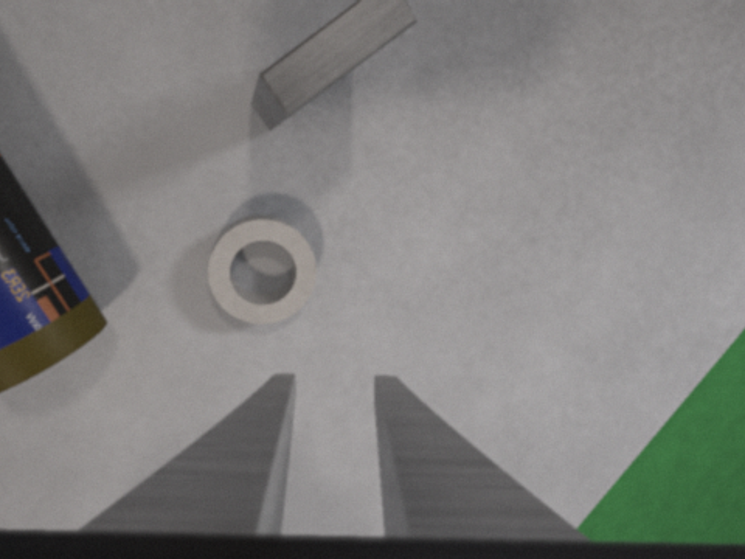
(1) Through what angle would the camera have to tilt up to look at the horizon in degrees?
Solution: 68
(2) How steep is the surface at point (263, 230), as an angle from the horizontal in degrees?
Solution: 0
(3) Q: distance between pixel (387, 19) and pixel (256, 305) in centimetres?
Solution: 13.6
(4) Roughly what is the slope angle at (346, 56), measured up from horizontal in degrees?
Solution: 0
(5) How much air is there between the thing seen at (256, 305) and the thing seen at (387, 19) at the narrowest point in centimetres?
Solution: 4.1
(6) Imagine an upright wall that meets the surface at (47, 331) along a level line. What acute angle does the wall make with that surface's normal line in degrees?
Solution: 41
